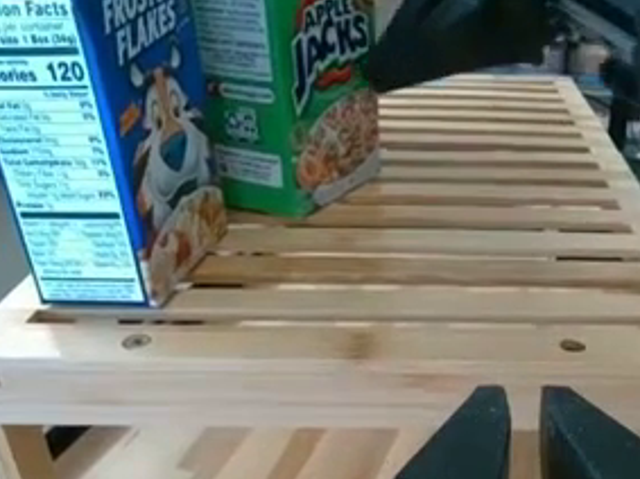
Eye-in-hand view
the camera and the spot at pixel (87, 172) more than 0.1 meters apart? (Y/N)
Y
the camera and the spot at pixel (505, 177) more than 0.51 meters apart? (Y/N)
N
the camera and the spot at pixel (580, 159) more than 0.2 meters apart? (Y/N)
Y
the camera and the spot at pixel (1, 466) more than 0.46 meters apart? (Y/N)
N
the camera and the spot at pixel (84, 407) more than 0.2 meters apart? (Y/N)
Y
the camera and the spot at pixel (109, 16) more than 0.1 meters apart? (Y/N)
Y
